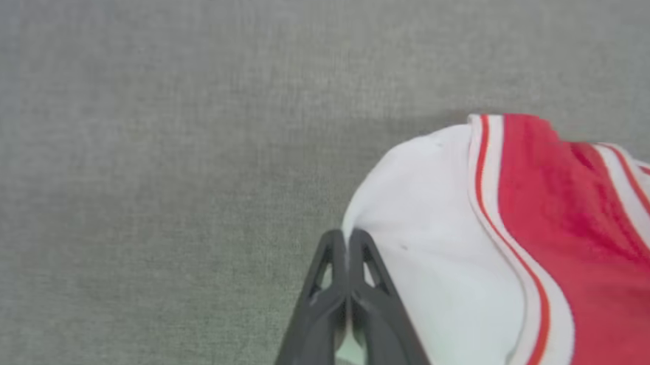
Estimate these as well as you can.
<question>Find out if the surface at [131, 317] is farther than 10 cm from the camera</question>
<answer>yes</answer>
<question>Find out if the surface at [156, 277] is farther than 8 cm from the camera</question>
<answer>yes</answer>
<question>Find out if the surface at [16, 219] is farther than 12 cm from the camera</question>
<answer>yes</answer>
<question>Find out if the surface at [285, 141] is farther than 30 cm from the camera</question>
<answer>no</answer>
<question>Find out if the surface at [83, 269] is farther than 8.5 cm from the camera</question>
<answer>yes</answer>
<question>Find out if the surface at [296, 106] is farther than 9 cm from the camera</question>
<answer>yes</answer>
